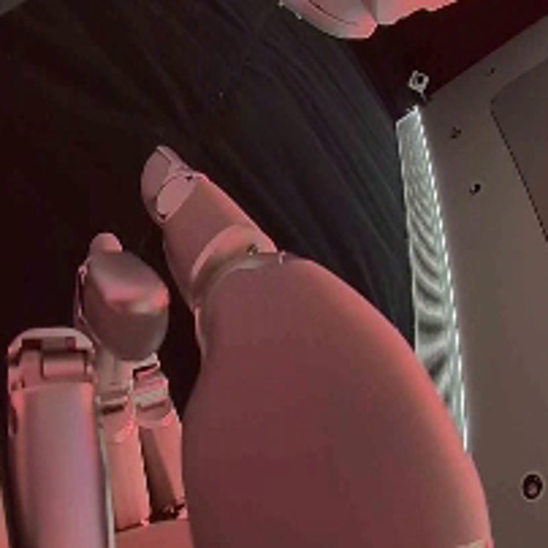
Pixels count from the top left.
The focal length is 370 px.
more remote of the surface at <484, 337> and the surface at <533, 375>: the surface at <484, 337>
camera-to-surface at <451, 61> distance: 282cm
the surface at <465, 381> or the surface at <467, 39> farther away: the surface at <467, 39>
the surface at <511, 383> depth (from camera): 133cm
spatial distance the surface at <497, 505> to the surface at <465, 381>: 48cm
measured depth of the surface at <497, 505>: 111cm
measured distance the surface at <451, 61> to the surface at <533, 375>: 239cm
